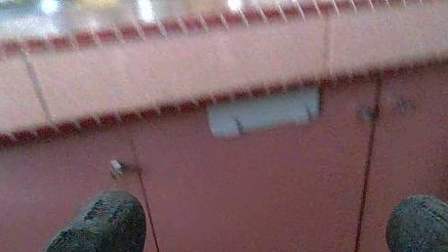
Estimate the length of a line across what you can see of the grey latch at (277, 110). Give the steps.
Real size ~ 14.4 cm
Opposite edges: (208, 123), (320, 102)
Size in the image = sqrt((320 - 208)**2 + (123 - 102)**2) = 114 px
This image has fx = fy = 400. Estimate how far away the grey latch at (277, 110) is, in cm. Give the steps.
Distance = focal length * real size / size in the image = 400 * 14.4 / 114 = 50.5 cm
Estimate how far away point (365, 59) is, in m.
0.425
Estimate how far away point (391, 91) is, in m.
0.525
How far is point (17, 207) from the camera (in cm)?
46.8
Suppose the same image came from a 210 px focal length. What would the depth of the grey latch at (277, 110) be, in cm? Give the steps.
Distance = focal length * real size / size in the image = 210 * 14.4 / 114 = 26.5 cm
